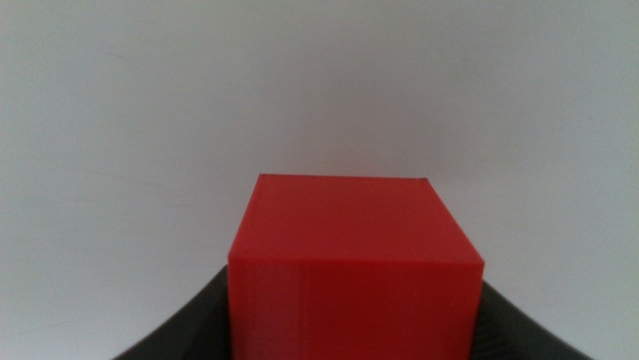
Give me the depth of the spot at pixel 105,129. Report lengths in centimetres. Digits only.
16
I'd like the distance from the camera to the spot at pixel 290,298. Report lengths in centimetres. Digits only.
10
The spot at pixel 367,223 or the spot at pixel 109,67: which one is nearer the camera?
spot at pixel 367,223
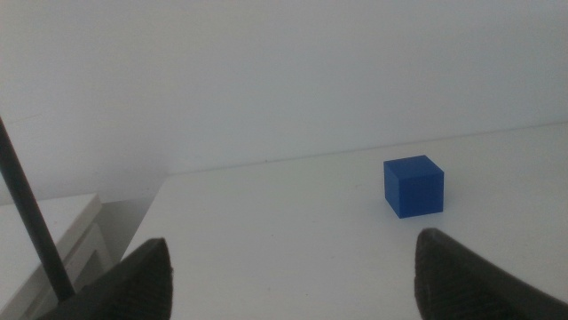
Give me the depth of the spot at pixel 228,225. Report lengths in centimetres. Digits only.
48
I'd like the distance from the camera to the spot at pixel 167,259. Report lengths in centimetres. Digits only.
12
The spot at pixel 97,281 or the spot at pixel 519,26: which one is nearer the camera?
spot at pixel 97,281
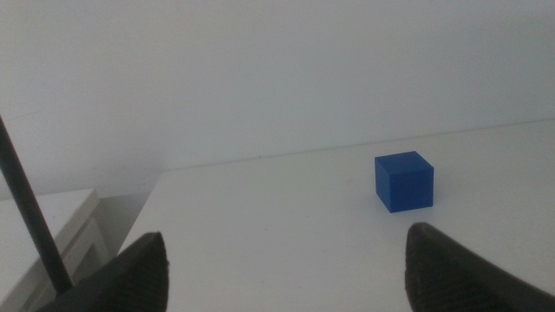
Give me the depth of the spot at pixel 250,230. Report lengths in centimetres. Digits only.
45
I'd like the distance from the camera to the spot at pixel 382,172. Report lengths in centimetres. Digits only.
44
The spot at pixel 465,256 or the spot at pixel 344,171: which one is nearer the camera?
spot at pixel 465,256
